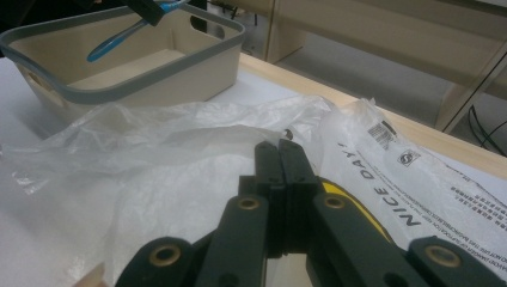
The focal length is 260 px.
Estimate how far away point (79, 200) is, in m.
0.26
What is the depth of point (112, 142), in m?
0.29
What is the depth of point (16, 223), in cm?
23.8
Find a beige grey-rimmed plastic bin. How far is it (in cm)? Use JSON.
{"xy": [171, 67], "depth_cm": 30.2}
